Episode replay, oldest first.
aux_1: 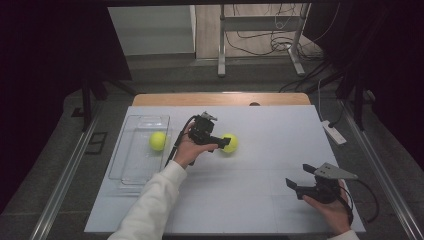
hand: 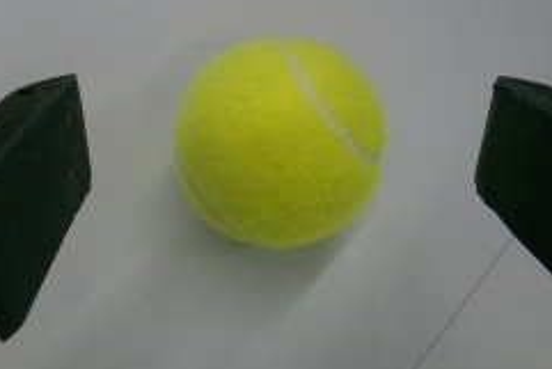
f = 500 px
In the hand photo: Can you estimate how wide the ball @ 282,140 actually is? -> 6.2 cm
